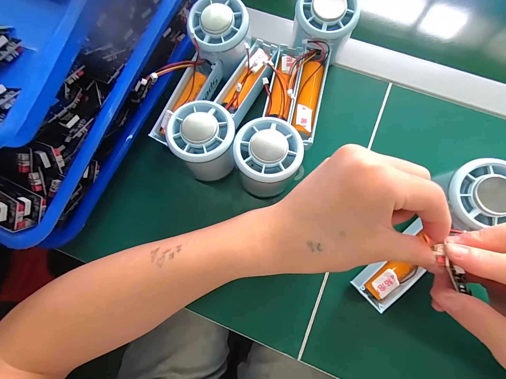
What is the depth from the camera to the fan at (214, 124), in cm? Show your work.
Opposite edges: (165, 138), (270, 59)
True size across the line of sight ≈ 13.1 cm
Apparent size = √((270 - 165)² + (138 - 59)²) = 131 px
Focal length ≈ 250 px
Depth = focal length × true size / apparent size = 250 × 13.1 / 131 = 25.0 cm
